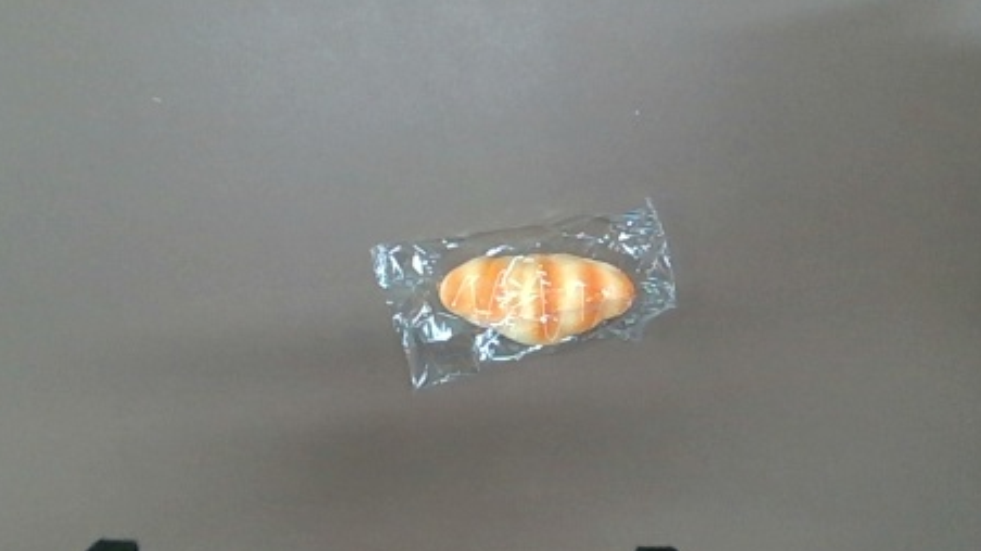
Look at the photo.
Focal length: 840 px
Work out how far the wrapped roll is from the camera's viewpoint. 55.8cm.
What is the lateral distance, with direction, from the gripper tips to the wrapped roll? Right 7.6cm.
